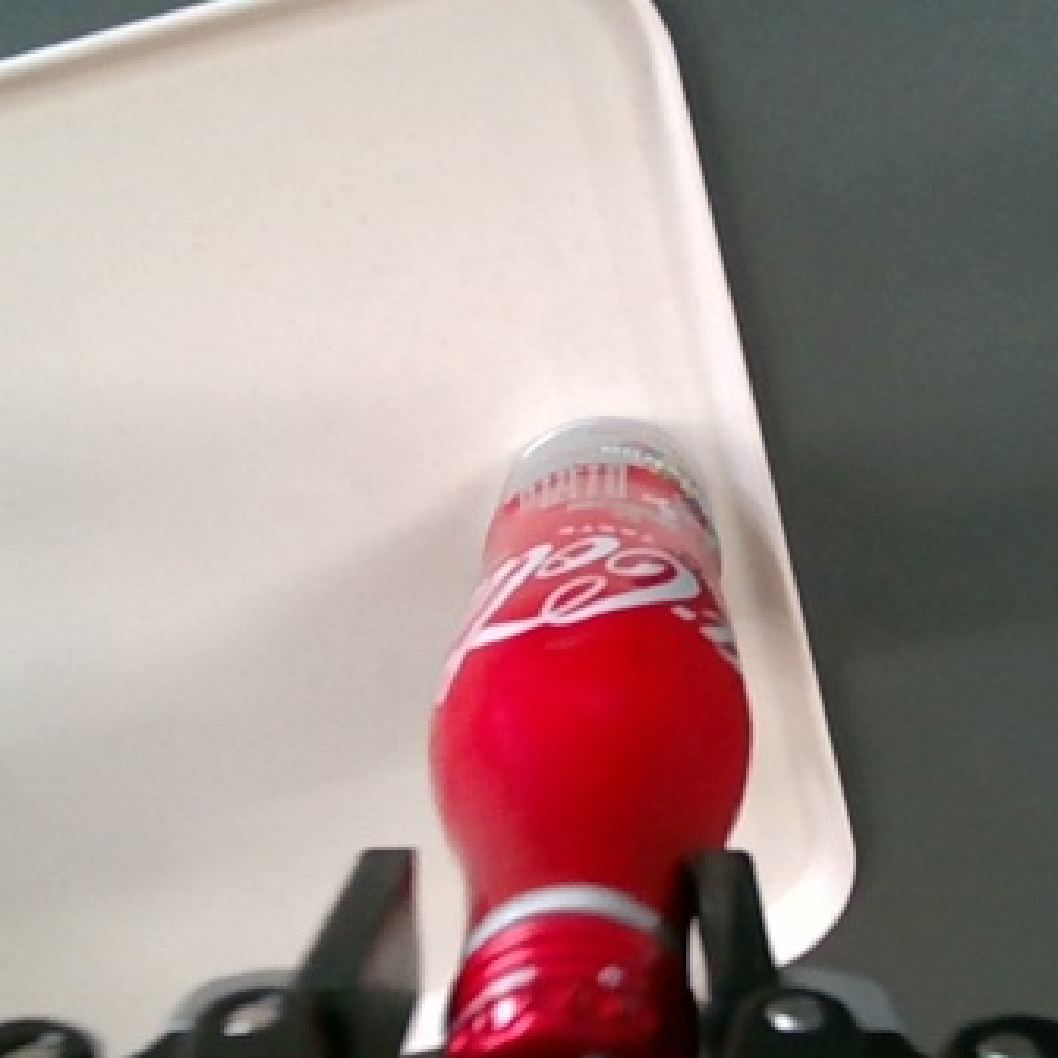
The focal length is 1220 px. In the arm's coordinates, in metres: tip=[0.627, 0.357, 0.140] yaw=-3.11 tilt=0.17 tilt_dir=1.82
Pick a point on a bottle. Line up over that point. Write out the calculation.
Bottle: at (587, 725)
Spot straight below the gripper: (536, 916)
Gap right in the picture ≈ 0.008 m
Gap up in the picture ≈ 0.022 m
Picture right, in the arm's axes = (cos(yaw), sin(yaw)) = (cos(-3.11), sin(-3.11)) = (-1.000, -0.032)
Picture up, in the arm's axes = (-sin(yaw), cos(yaw)) = (0.032, -1.000)
Move = gap right × picture right + gap up × picture up = 0.008 × (-1.000, -0.032) + 0.022 × (0.032, -1.000) = (-0.007, -0.022) m
New position = tip + move = (0.627, 0.357) + (-0.007, -0.022) = (0.620, 0.335) m
Length of the move = √((-0.007)² + (-0.022)²) = 0.023 m
Lined up already (within 0.02 m)? 0.023 ≥ 0.02, so no
